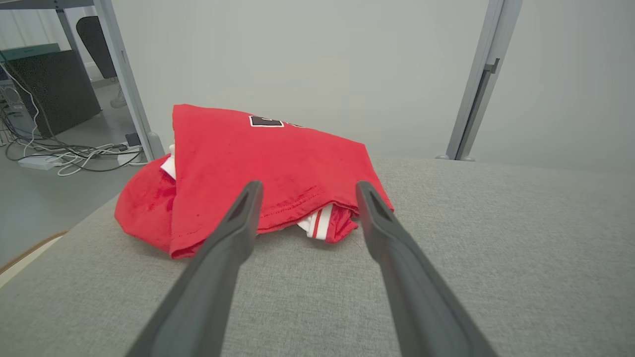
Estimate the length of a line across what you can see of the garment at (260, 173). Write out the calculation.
Physical span: about 28.2 cm
Endpoints: (126, 186), (370, 163)
Apparent span = sqrt((370 - 126)^2 + (186 - 163)^2) = 245 px
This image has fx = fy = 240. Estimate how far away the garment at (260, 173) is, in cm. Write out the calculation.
Depth = focal length * physical span / apparent span = 240 * 28.2 / 245 = 27.6 cm
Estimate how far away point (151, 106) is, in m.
0.780
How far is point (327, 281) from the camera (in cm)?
20.7
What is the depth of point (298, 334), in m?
0.173
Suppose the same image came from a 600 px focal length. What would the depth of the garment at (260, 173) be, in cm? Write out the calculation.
Depth = focal length * physical span / apparent span = 600 * 28.2 / 245 = 69.1 cm
